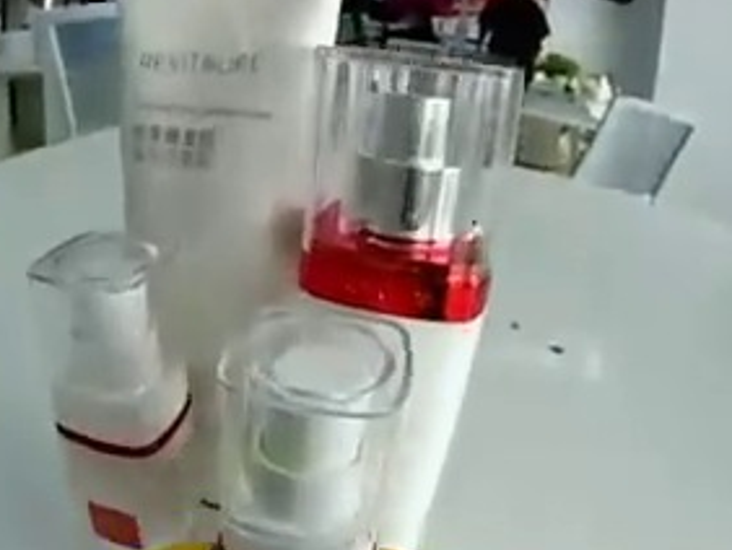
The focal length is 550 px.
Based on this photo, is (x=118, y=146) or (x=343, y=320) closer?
(x=343, y=320)

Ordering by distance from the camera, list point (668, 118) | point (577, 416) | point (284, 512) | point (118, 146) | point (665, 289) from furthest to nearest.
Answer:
point (668, 118)
point (118, 146)
point (665, 289)
point (577, 416)
point (284, 512)

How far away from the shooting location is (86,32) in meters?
0.918

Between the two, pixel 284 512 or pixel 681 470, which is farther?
pixel 681 470

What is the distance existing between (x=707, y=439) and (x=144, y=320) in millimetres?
300

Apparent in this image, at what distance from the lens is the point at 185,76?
0.354ft

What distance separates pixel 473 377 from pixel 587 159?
4.078ft

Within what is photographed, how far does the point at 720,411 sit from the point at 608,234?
13.00 inches

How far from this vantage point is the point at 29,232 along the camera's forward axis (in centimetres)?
41.2

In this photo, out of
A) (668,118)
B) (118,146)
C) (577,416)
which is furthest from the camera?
(668,118)

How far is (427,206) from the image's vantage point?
0.330 feet

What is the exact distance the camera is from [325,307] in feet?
0.340

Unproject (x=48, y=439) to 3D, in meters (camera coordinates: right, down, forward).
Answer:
(-0.137, 0.072, 0.203)

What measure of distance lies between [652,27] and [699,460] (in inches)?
101.37

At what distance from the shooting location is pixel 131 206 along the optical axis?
0.120 metres

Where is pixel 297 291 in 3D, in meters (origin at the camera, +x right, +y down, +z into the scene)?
(-0.014, 0.004, 0.114)

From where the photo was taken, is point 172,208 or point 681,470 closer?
point 172,208

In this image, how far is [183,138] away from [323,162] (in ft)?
0.104

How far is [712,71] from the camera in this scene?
202.3 centimetres

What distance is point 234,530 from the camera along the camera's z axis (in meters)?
0.086

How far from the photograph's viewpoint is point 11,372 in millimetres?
240

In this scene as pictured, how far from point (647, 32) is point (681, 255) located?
2250 mm

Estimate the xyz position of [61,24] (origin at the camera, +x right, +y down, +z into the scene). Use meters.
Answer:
(-0.592, -0.518, 0.898)
